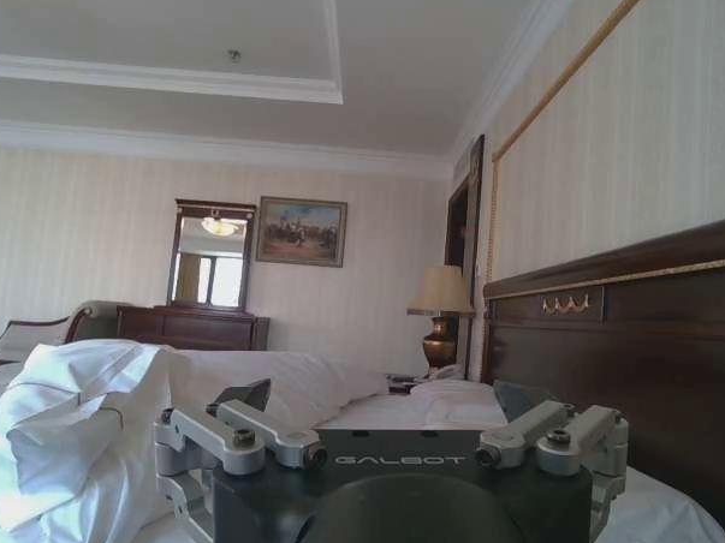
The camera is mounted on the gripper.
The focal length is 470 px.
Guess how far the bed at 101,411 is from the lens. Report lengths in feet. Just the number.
2.2
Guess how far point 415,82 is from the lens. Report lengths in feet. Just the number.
10.1
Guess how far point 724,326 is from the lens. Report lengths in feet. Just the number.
2.9
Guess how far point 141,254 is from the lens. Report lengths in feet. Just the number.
14.3
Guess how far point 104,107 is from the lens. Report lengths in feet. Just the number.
12.8
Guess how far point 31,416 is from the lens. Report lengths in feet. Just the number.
1.9
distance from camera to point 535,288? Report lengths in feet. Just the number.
6.1
